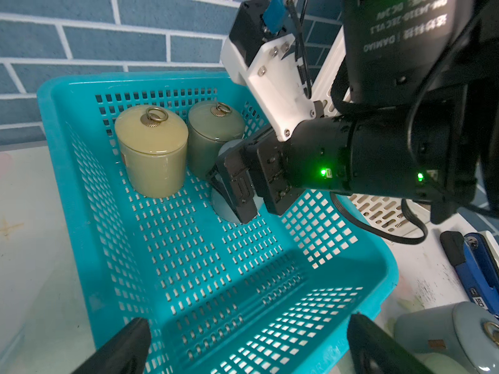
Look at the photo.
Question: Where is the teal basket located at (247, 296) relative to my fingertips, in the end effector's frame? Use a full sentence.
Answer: The gripper should go 0.1 cm to the left, 13.2 cm down and 12.0 cm forward.

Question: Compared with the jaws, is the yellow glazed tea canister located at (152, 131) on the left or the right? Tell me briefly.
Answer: Should be left.

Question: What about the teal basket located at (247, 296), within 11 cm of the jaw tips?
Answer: no

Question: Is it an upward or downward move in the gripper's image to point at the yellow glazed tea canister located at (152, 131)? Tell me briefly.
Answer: The gripper should go up.

